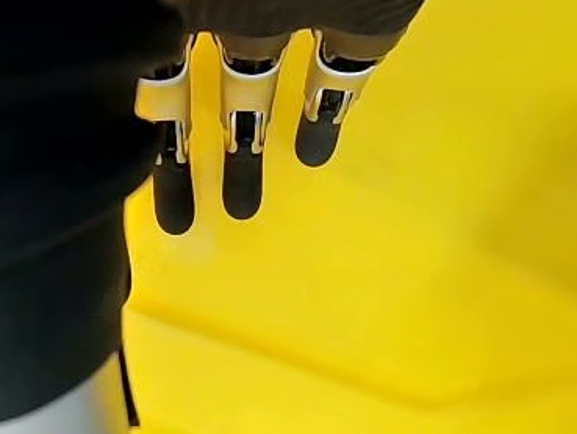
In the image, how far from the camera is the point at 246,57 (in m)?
0.108

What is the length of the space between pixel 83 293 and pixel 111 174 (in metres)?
0.017

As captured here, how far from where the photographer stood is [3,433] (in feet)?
0.196

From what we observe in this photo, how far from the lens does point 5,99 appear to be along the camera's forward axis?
1.67 inches

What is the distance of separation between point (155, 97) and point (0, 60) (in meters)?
0.079

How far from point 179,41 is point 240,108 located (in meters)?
0.072

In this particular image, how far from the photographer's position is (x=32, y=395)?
0.059 metres

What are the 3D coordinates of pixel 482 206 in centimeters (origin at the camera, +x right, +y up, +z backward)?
(7.7, 0.5, -20.6)

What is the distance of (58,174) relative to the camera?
0.049 m

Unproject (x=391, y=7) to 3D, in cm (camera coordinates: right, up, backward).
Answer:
(1.6, 3.4, -7.8)

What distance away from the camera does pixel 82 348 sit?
6.2cm

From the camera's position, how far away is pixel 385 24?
0.271ft

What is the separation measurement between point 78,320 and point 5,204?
20mm

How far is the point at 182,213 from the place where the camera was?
0.503 feet

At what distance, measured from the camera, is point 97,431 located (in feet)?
0.227

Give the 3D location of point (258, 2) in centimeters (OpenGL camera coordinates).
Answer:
(-0.4, 3.2, -6.9)
